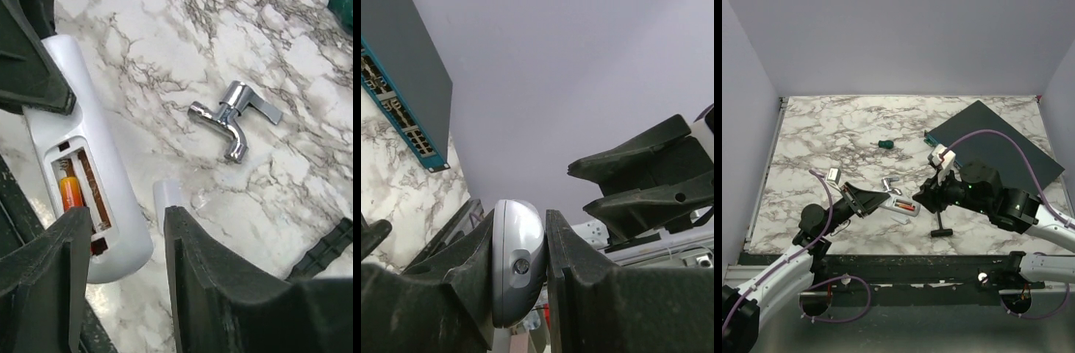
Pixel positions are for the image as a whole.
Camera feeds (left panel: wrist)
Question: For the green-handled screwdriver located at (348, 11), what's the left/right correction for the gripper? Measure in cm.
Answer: 23.8 centimeters right.

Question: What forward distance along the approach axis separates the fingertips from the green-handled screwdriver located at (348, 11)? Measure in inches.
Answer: About 12.6 inches.

